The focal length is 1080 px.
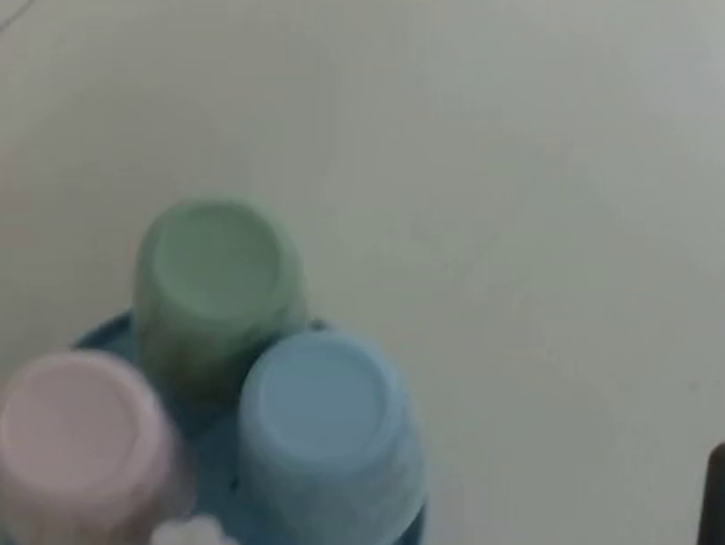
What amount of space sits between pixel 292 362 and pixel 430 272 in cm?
19.1

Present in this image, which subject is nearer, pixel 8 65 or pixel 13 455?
pixel 13 455

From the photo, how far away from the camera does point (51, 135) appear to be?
1.910 ft

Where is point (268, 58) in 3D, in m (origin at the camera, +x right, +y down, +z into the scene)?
(-0.053, -0.122, 0.615)

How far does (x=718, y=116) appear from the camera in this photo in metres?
0.625

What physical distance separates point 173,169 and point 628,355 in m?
0.258

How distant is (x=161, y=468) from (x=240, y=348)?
2.02 inches

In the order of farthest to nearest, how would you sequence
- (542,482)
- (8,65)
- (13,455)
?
(8,65) → (542,482) → (13,455)

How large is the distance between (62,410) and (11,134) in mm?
257

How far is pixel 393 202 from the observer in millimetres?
583

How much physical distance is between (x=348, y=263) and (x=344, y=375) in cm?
18.1

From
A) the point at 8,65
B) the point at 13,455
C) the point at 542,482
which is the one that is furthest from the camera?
the point at 8,65

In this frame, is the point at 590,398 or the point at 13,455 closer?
the point at 13,455

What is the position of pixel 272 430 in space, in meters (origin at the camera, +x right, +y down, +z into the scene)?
(-0.031, 0.055, 0.379)

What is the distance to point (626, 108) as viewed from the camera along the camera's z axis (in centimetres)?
62.1

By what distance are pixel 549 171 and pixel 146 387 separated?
294 mm

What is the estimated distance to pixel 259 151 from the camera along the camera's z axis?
1.934 feet

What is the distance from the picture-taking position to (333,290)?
1.835ft

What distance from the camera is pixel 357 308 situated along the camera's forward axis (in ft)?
1.825

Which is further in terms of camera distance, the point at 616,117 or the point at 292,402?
the point at 616,117

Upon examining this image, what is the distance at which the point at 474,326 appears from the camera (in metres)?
0.558

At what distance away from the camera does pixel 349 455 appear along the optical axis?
37.6 cm

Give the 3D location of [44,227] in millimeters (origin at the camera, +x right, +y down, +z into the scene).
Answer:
(-164, -23, 561)
